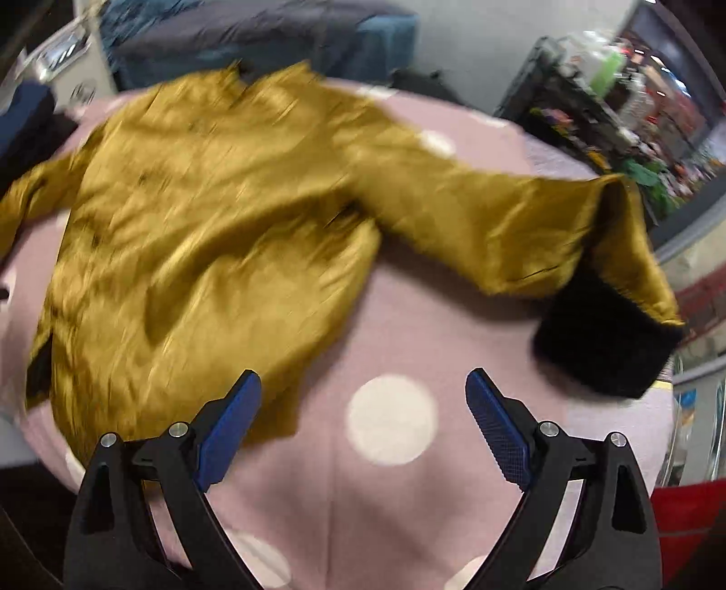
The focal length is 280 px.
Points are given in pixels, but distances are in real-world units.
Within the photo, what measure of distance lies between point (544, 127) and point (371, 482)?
2.736 feet

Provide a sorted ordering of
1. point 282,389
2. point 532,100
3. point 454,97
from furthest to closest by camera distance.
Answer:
point 454,97
point 532,100
point 282,389

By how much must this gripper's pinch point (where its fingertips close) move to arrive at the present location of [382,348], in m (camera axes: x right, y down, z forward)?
(0.016, 0.007, 0.088)

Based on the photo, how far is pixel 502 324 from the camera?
23.1 centimetres

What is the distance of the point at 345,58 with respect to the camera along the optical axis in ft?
2.06

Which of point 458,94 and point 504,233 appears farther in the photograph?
point 458,94

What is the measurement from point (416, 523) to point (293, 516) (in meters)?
0.10

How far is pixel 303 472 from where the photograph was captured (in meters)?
0.18

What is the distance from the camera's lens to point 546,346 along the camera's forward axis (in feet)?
0.68

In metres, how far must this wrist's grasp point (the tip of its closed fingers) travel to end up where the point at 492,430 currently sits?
0.07

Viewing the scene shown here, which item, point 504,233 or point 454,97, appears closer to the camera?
point 504,233

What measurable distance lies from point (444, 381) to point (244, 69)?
520 mm

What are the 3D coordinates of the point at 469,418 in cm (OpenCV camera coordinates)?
(8.7, 10.1, 19.7)

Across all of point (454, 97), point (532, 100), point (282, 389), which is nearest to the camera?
point (282, 389)

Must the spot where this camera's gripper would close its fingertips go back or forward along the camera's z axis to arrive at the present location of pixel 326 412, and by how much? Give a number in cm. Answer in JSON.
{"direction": "forward", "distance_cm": 6.6}

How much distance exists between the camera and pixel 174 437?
0.06m

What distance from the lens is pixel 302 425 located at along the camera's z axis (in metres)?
0.19

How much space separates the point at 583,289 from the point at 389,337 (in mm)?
164

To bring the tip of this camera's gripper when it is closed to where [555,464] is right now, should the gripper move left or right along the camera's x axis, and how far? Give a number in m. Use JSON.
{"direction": "right", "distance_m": 0.050}

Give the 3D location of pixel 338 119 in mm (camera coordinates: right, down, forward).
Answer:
(-26, -200, 276)

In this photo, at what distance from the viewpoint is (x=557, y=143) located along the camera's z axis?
53.2 cm

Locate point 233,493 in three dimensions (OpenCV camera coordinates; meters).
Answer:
(-0.102, 0.159, 0.163)

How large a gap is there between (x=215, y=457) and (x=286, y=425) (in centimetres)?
12.7

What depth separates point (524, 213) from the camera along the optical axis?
203 mm

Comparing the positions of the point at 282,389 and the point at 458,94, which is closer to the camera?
the point at 282,389

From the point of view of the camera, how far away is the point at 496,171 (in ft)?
1.02
